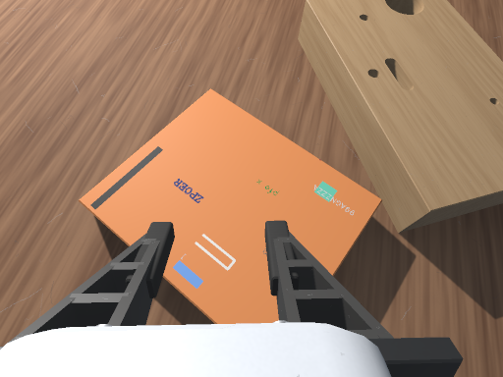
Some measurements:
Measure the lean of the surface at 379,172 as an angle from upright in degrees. 0
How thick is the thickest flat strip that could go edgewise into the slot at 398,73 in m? 0.01
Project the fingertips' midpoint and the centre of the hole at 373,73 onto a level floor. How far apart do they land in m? 0.16
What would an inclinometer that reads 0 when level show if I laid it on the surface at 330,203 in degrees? 0
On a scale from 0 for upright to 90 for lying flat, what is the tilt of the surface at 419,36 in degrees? 90
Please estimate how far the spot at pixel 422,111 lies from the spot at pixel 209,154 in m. 0.14
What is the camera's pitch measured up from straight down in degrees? 27
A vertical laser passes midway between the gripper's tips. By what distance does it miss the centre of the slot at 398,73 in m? 0.17
